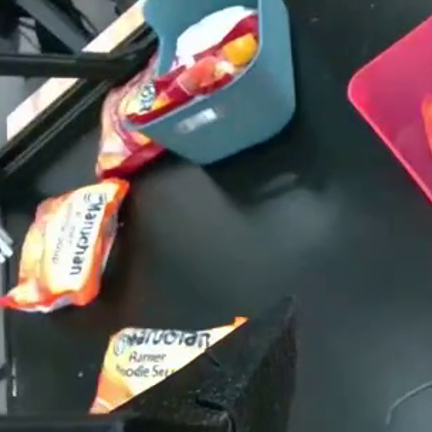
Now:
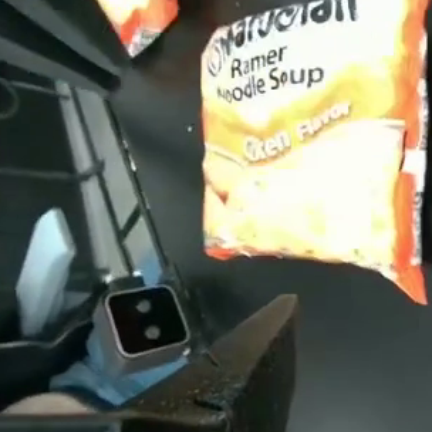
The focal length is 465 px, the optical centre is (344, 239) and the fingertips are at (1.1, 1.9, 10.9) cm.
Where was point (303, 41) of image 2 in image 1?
[177, 355]
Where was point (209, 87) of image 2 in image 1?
[111, 362]
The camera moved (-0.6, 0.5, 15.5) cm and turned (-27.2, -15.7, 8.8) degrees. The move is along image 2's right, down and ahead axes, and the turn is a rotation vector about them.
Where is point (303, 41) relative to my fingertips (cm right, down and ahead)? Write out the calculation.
Same point in image 1: (177, 355)
Lens distortion: small
Without the rotation = (177, 355) rotated by (27.2, 15.7, -8.8) degrees = (315, 143)
Disparity in y = 143 - 41 = 102 px
Pixels from centre = 143 - 239 = -96 px
Depth = (focal length · move down - pixels from centre · move ahead) / disparity = (465 · 0.5 - (-96) · 15.5) / 102 = (232.5 - (-1488)) / 102 = 1720.5 / 102 = 16.9 cm
Right of the camera = (x - centre x) · depth / focal length = (303 - 344) · 16.9 / 465 = -1.5 cm
Down from the camera = (y - centre y) · depth / focal length = (41 - 239) · 16.9 / 465 = -7.2 cm
From the fingertips = (right, down, depth) - fingertips = (-1.5, -7.2, 16.9) - (1.1, 1.9, 10.9) = (-2.6, -9.1, 6.0) cm
Between the fingers? no
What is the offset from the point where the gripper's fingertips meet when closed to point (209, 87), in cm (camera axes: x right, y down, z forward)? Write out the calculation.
Same point in image 1: (111, 362)
Lens distortion: small
Without the rotation = (111, 362) rotated by (27.2, 15.7, -8.8) degrees = (262, 157)
Disparity in y = 157 - 87 = 70 px
Pixels from centre = 157 - 239 = -82 px
Depth = (focal length · move down - pixels from centre · move ahead) / disparity = (465 · 0.5 - (-82) · 15.5) / 70 = (232.5 - (-1271)) / 70 = 1503.5 / 70 = 21.5 cm
Right of the camera = (x - centre x) · depth / focal length = (209 - 344) · 21.5 / 465 = -6.2 cm
Down from the camera = (y - centre y) · depth / focal length = (87 - 239) · 21.5 / 465 = -7.0 cm
From the fingertips = (right, down, depth) - fingertips = (-6.2, -7.0, 21.5) - (1.1, 1.9, 10.9) = (-7.3, -8.9, 10.6) cm
Between the fingers? no
